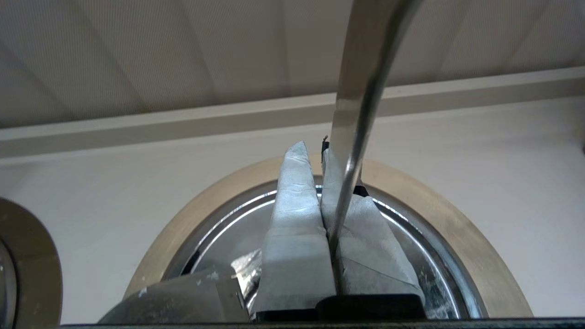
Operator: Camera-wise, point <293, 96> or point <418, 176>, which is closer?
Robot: point <418, 176>
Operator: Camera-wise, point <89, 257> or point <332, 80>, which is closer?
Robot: point <89, 257>
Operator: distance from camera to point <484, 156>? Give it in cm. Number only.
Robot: 29.1
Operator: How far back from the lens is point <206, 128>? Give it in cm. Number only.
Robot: 31.9
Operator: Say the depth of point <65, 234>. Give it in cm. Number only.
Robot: 27.9
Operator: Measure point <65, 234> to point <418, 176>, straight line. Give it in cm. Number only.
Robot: 34.3
